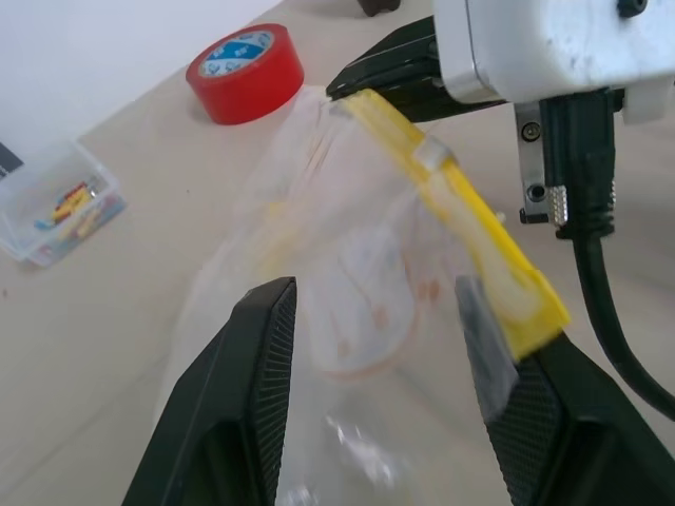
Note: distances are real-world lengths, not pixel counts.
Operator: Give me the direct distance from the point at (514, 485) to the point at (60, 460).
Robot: 24.4 centimetres
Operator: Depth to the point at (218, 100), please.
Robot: 39.4 centimetres
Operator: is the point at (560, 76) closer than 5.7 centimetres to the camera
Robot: no
